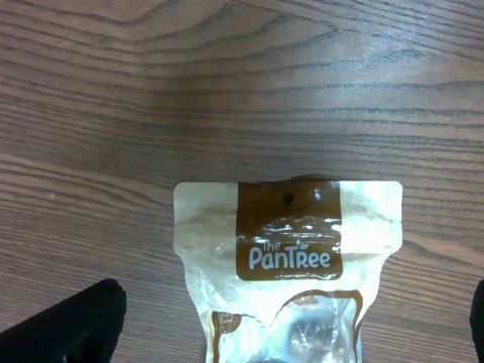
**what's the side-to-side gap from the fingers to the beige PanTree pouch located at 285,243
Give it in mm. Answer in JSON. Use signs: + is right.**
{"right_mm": -3}

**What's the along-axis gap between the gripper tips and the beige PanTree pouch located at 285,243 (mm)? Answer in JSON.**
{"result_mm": 103}

